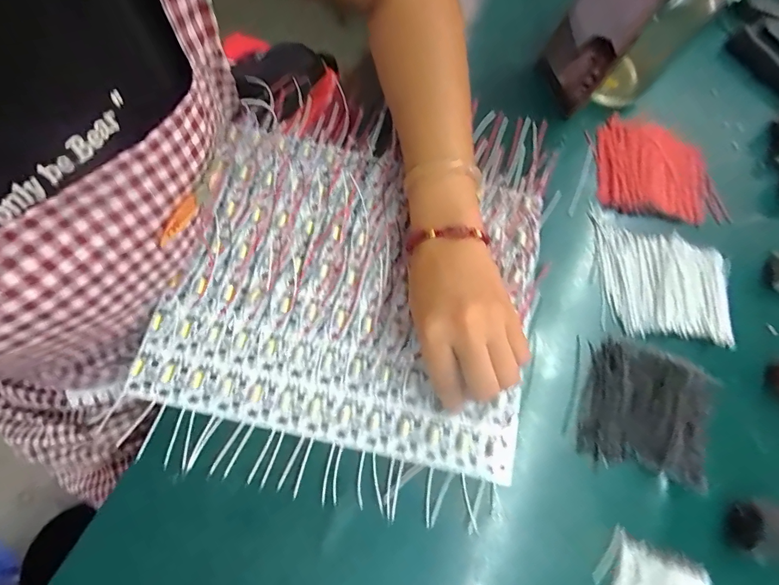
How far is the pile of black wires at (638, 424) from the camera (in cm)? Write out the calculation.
Endpoints: (581, 391), (706, 427)
True span ~ 10.1 cm
Span in pixels = sqrt((706 - 581)**2 + (427 - 391)**2) = 130 px
Focal length ~ 410 px
Distance = focal length * true span / span in pixels = 410 * 10.1 / 130 = 31.9 cm
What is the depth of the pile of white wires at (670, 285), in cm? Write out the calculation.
Endpoints: (596, 270), (727, 270)
True span ~ 11.4 cm
Span in pixels = 727 - 596 = 131 px
Distance = focal length * true span / span in pixels = 410 * 11.4 / 131 = 35.7 cm
